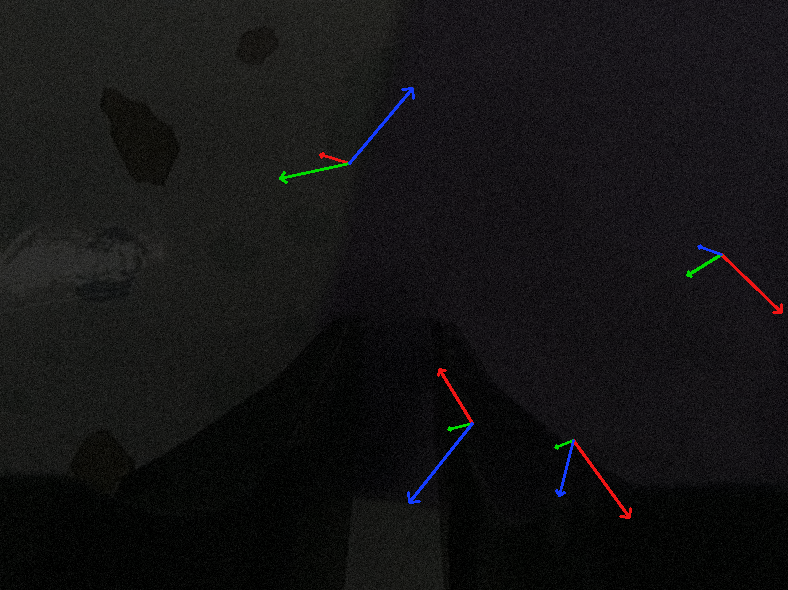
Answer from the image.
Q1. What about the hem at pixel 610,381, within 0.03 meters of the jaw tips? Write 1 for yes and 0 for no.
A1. 0

